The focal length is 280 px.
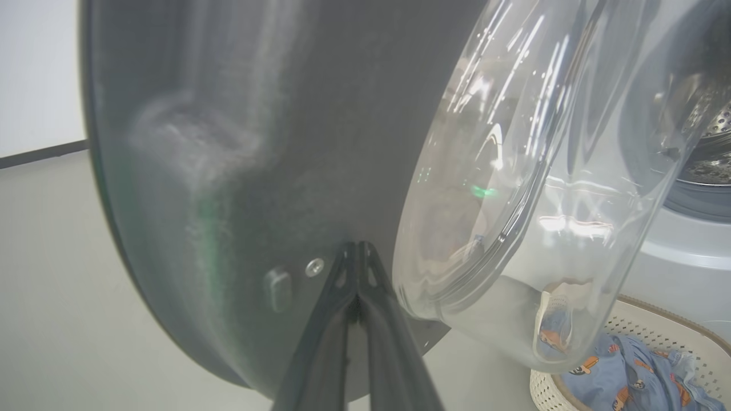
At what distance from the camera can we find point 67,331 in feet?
1.795

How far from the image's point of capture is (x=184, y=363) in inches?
21.01

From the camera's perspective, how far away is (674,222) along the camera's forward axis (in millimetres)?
418

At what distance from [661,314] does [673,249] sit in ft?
0.391

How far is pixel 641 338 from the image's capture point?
49.8 centimetres

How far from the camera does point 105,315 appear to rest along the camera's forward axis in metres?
0.577

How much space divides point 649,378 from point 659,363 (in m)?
0.060

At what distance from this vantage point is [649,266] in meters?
0.461

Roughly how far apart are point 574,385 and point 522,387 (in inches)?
4.02

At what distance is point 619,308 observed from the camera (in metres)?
0.499

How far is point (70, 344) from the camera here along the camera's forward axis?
530 mm

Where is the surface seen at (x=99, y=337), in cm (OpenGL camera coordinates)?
(-55.1, -24.1, -54.8)

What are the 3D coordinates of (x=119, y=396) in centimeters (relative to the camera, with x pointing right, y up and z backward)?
(-45.2, -32.1, -48.2)

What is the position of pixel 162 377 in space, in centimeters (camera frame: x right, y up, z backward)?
(-39.5, -30.3, -52.2)

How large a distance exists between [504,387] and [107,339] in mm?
798

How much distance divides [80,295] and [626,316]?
1133mm

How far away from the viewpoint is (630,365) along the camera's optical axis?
0.452m
